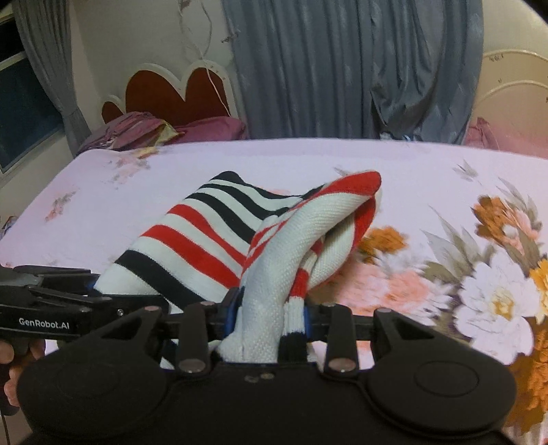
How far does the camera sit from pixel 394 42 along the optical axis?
94.3 centimetres

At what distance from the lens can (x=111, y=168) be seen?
2.024 feet

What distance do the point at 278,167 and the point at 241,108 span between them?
1.339m

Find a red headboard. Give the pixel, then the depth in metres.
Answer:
(178, 92), 1.575 metres

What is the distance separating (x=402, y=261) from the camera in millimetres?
260

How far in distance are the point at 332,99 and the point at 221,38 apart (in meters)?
0.831

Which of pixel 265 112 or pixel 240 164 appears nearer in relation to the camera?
pixel 240 164

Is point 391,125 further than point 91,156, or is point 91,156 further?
point 391,125

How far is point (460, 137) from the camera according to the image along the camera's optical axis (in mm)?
1014

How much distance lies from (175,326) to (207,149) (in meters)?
0.555

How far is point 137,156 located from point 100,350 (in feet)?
2.318

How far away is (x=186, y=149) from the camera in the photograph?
600mm

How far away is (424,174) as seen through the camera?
14.26 inches

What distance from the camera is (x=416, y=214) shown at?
0.999 feet

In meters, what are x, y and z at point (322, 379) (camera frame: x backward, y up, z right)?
(-0.053, -0.035, 0.013)

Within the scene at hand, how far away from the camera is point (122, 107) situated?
1773mm

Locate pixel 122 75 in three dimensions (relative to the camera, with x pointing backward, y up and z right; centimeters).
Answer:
(-158.6, 132.7, -123.6)

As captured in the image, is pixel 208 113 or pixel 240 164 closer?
pixel 240 164
